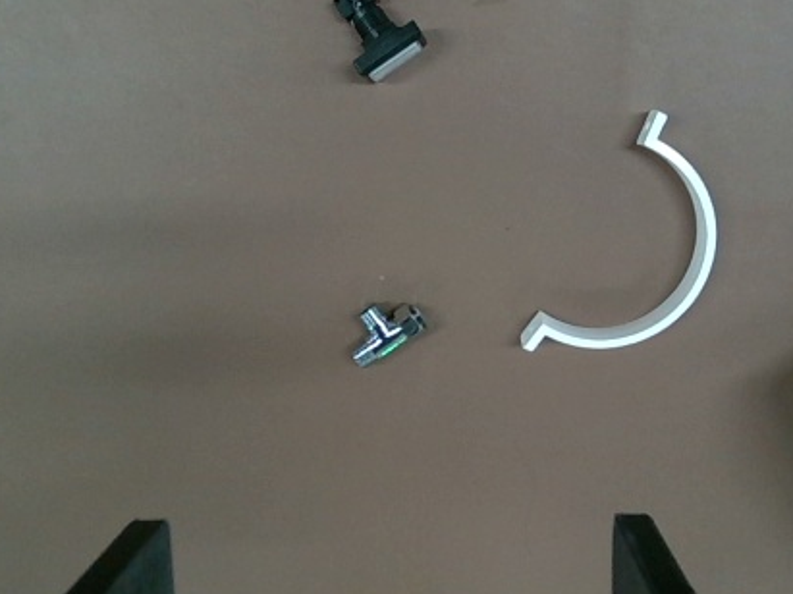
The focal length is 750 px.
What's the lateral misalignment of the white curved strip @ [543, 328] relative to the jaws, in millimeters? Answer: Compared with the fingertips, the white curved strip @ [543, 328] sits off to the side by 82 mm to the right.
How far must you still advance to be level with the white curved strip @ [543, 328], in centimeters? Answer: Along the gripper's pointing direction, the white curved strip @ [543, 328] lies ahead of the fingertips by 38.4 cm.
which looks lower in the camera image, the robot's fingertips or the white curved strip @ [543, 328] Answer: In the camera image, the robot's fingertips appear lower than the white curved strip @ [543, 328].
